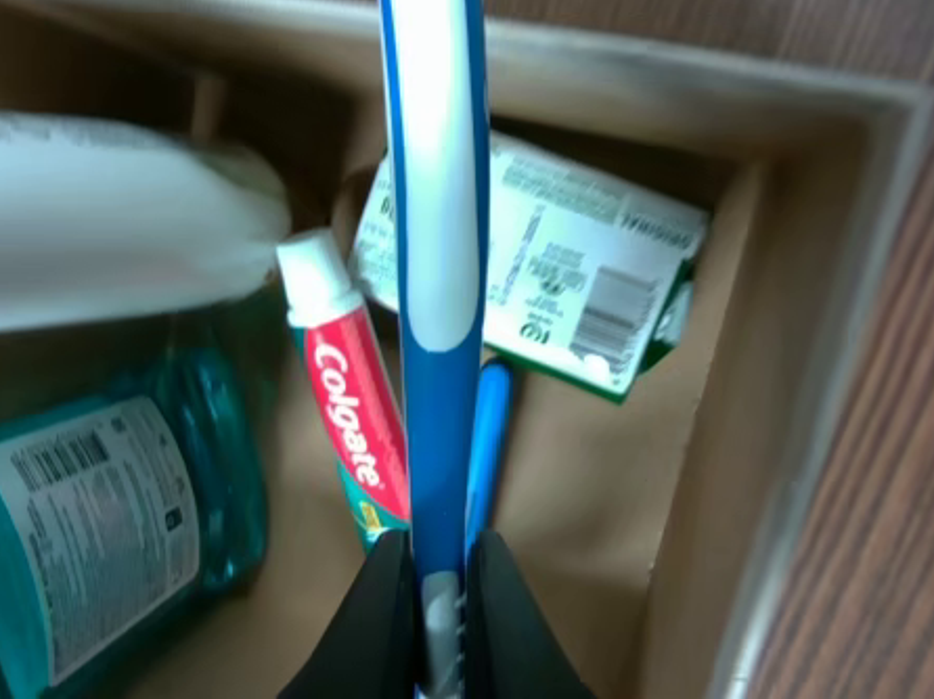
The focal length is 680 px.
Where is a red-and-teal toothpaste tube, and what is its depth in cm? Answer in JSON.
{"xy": [327, 304], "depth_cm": 18.6}
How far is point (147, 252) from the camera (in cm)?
13.6
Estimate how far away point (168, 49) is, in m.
0.184
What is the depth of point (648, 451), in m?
0.207
